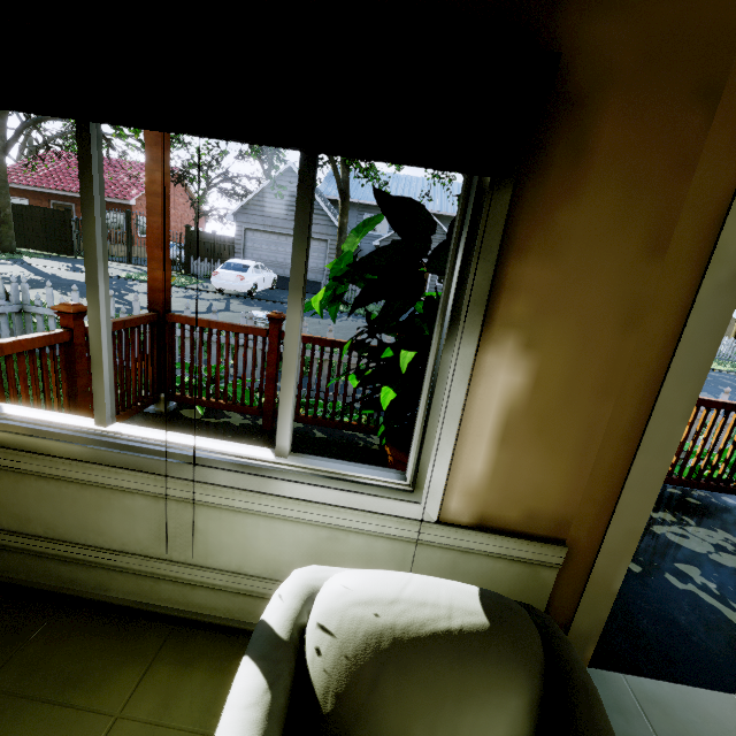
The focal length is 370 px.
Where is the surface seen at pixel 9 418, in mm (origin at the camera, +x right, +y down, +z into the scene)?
(-1442, 201, 1481)

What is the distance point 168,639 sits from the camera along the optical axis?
1.53 m

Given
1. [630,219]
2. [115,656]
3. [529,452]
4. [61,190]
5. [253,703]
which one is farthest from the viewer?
[61,190]

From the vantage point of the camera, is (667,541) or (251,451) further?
(667,541)

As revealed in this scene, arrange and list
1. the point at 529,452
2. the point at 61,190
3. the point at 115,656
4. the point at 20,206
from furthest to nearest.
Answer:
1. the point at 61,190
2. the point at 20,206
3. the point at 115,656
4. the point at 529,452

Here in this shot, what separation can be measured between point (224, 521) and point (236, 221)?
23.0m

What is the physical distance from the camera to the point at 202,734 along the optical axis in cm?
125

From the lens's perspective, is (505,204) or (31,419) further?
(31,419)

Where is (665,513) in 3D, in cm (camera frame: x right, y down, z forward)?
(244, 119, 302)

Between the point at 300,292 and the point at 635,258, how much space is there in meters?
1.06

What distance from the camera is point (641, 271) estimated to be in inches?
44.6

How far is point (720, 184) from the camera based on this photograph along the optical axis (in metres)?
1.06

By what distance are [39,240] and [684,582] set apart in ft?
94.5

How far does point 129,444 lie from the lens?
1.44m

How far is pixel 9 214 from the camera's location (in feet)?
59.2

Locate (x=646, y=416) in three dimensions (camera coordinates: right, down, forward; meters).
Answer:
(0.95, 0.17, 1.25)

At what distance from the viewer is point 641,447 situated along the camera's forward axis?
4.16ft

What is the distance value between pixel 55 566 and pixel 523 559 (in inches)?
78.1

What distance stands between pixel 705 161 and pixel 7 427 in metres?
2.56

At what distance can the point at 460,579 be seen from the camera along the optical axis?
57.7 inches

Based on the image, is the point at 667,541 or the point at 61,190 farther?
the point at 61,190

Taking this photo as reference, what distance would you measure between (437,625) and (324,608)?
26cm

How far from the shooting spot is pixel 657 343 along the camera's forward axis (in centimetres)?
118
